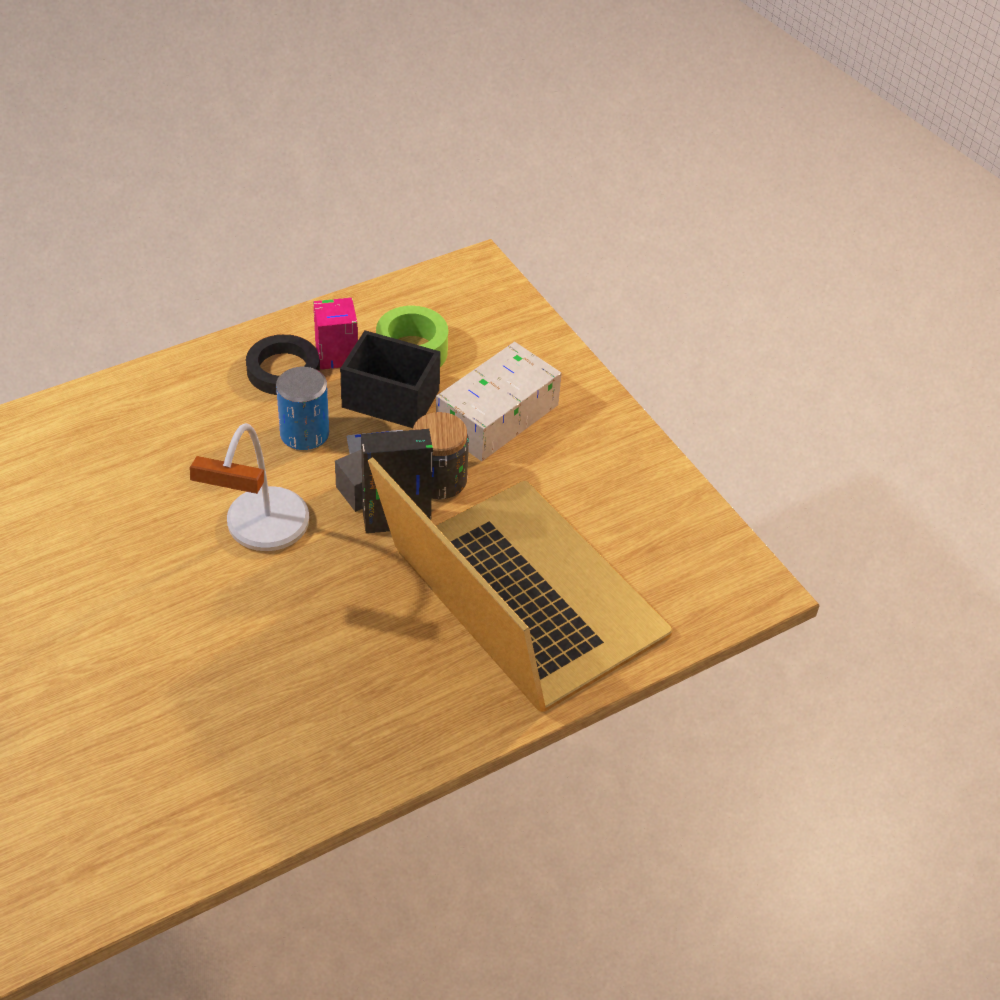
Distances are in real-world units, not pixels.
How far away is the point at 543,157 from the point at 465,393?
2.204 metres

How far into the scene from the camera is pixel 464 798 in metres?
3.036

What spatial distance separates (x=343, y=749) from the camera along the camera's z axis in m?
2.028

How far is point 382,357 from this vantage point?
245.7 centimetres

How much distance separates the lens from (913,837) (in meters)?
3.025

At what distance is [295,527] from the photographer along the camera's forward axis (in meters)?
2.250

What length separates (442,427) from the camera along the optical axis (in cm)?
227.2

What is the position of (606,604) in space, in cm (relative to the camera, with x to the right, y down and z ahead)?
(14.7, 14.5, 219.1)

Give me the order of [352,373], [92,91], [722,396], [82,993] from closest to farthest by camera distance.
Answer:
[352,373], [82,993], [722,396], [92,91]

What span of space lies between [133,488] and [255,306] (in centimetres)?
170.6

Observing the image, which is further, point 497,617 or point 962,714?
point 962,714

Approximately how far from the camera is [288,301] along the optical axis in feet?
13.015

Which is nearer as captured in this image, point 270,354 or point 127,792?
point 127,792

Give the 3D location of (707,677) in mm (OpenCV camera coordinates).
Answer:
(426, 364, 3253)

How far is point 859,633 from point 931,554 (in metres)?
0.298

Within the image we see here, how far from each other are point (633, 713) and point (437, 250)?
1.496 m

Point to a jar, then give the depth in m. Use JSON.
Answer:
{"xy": [447, 453], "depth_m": 2.250}

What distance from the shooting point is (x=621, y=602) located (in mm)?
2194

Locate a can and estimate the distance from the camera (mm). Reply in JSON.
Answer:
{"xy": [303, 408], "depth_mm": 2305}
